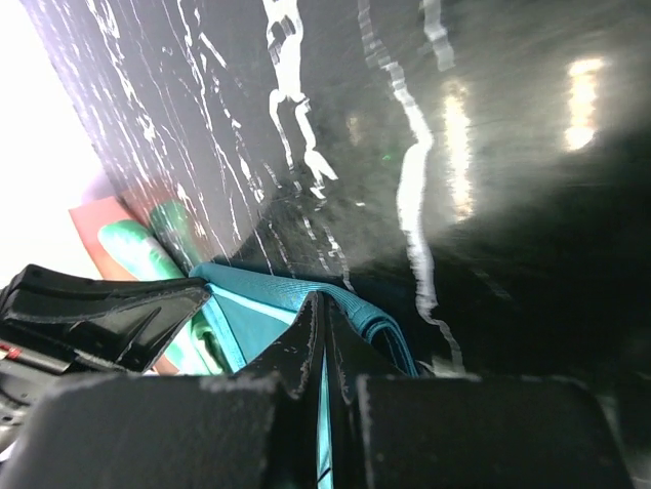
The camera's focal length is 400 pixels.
How far does the camera sit from the point at (78, 432) (cm)?
Answer:
3.1
So how far is the point at (211, 333) from the point at (257, 160) (cm)?
Answer:
32.0
Need to know if the point at (257, 160) is further from the camera than the point at (353, 98). Reply YES or NO.
Answer:
YES
what depth is the point at (234, 222) at
I need it in cm.
Answer:
21.3
Now determine: the point at (333, 167) or the point at (136, 175), which is farther from the camera?
Answer:
point at (136, 175)
Distance of the point at (211, 333) from camera < 30 cm? Reply YES or NO.
Answer:
NO
